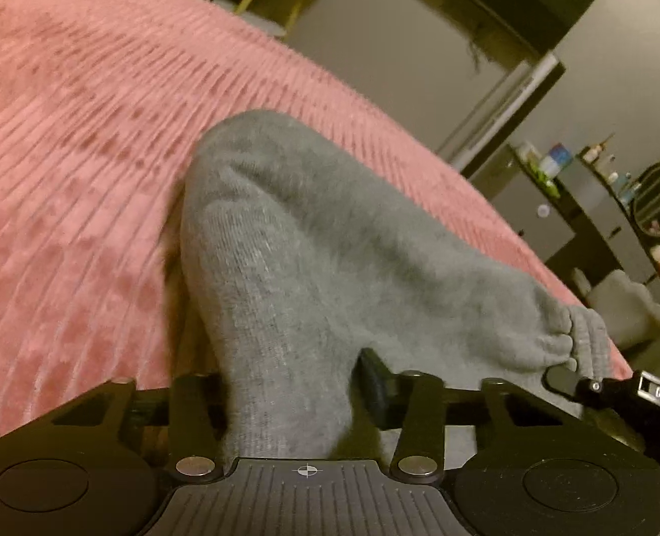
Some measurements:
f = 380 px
* **depth of pixel 392,82:** 1698 millimetres
* **pixel 225,2 z-depth:** 1328 millimetres
* **camera-to-pixel 95,57 distance:** 227 millimetres
* **pixel 605,403 camera range:** 193 millimetres
* **pixel 493,141 observed depth:** 1486 millimetres
